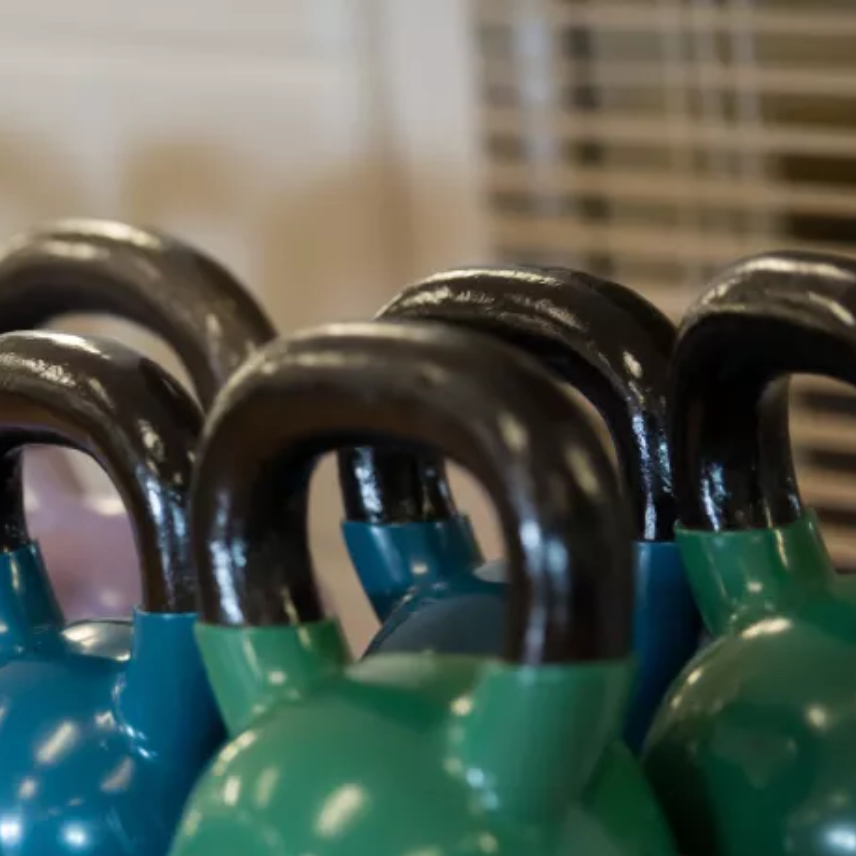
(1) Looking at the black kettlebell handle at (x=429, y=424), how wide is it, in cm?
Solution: About 10.9 centimeters.
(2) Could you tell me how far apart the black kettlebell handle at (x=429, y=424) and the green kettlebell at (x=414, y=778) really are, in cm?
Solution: About 9.0 centimeters.
